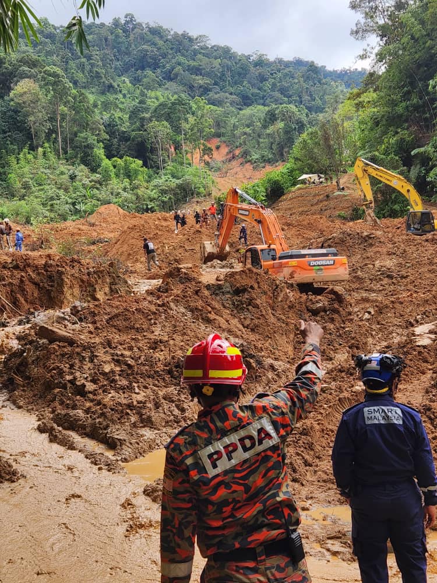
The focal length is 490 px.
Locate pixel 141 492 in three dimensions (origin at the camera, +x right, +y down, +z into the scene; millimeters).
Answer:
(-756, 1982, 4848)

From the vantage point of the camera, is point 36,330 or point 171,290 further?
point 171,290

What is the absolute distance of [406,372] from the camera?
7.27m

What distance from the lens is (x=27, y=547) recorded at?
384cm

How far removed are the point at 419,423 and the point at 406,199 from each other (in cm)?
2446

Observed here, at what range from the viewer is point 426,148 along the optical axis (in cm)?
2341

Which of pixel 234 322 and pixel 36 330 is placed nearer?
pixel 36 330

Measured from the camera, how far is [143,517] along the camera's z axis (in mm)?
4332

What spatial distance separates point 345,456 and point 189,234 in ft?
74.9

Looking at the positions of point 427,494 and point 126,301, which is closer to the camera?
point 427,494

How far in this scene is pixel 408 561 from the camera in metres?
2.59

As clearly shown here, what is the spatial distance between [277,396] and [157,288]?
9.64 meters

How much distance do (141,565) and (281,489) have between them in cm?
217

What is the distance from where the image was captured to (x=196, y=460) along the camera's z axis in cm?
186

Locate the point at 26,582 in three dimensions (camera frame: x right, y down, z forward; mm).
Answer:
(-1326, 2010, 3391)

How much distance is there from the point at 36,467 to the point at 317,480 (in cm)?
298

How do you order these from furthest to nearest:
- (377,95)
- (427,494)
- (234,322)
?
(377,95) → (234,322) → (427,494)

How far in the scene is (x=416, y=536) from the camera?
2.60 m

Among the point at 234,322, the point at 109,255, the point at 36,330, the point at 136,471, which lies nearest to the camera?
the point at 136,471

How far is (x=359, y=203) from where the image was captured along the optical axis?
27250mm

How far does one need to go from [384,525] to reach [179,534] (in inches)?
52.0

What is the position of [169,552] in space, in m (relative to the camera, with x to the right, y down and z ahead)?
(-0.19, 1.01, 1.89)

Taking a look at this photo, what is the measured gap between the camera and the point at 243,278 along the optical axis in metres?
11.3
